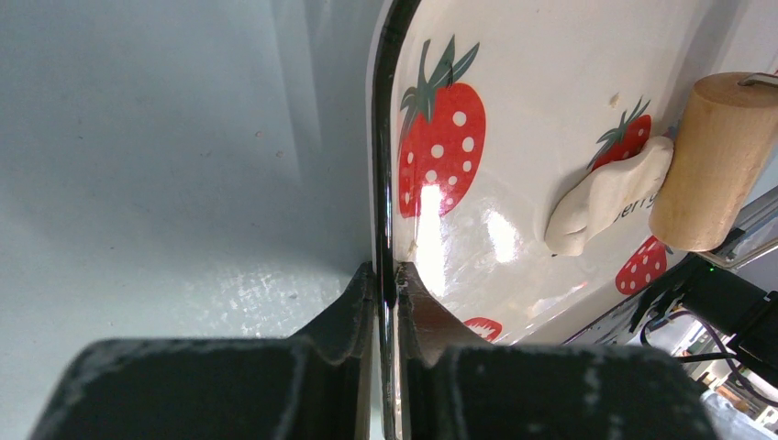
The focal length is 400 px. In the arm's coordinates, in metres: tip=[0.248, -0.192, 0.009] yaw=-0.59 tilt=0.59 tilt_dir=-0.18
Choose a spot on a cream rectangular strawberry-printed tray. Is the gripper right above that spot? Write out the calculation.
Cream rectangular strawberry-printed tray: pixel (539, 87)
Going straight down, the gripper lands at: (382, 264)
Offset right in the picture ≈ 0.068 m
Offset up in the picture ≈ 0.057 m
Picture right, in the arm's axes = (cos(yaw), sin(yaw)) = (cos(-0.59), sin(-0.59)) = (0.831, -0.556)
Picture up, in the arm's axes = (-sin(yaw), cos(yaw)) = (0.556, 0.831)
Move = offset right × picture right + offset up × picture up = 0.068 × (0.831, -0.556) + 0.057 × (0.556, 0.831) = (0.088, 0.010) m
Goal = tip + move = (0.248, -0.192) + (0.088, 0.010) = (0.336, -0.182) m
Length of the move = √(0.088² + 0.010²) = 0.089 m
Lined up (within 0.02 m)? 0.089 ≥ 0.02, so no
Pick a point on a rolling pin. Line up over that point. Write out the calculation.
Rolling pin: pixel (727, 130)
Going straight down, the gripper lands at: (382, 264)
Offset right in the picture ≈ 0.178 m
Offset up in the picture ≈ 0.025 m
Picture right, in the arm's axes = (cos(yaw), sin(yaw)) = (cos(-0.59), sin(-0.59)) = (0.831, -0.556)
Picture up, in the arm's axes = (-sin(yaw), cos(yaw)) = (0.556, 0.831)
Move = offset right × picture right + offset up × picture up = 0.178 × (0.831, -0.556) + 0.025 × (0.556, 0.831) = (0.162, -0.078) m
Goal = tip + move = (0.248, -0.192) + (0.162, -0.078) = (0.410, -0.270) m
Length of the move = √(0.162² + (-0.078)²) = 0.180 m
Already lined up (within 0.02 m)? 0.180 ≥ 0.02, so no
